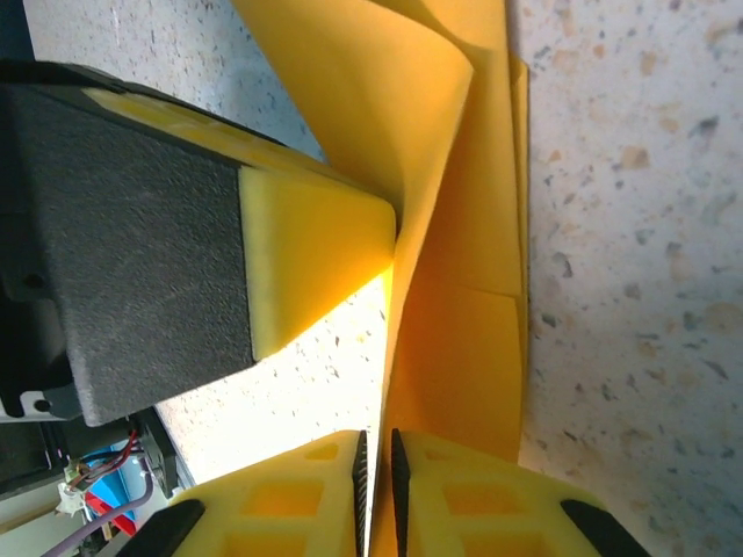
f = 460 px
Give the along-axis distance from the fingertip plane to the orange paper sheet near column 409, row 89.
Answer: 26 mm forward.
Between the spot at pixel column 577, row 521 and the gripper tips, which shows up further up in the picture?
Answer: The gripper tips are further up in the picture.
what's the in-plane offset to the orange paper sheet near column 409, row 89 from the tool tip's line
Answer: Adjust 5 mm to the right and 67 mm up.
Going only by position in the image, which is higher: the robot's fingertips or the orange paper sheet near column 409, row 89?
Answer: The orange paper sheet near column 409, row 89 is higher in the image.
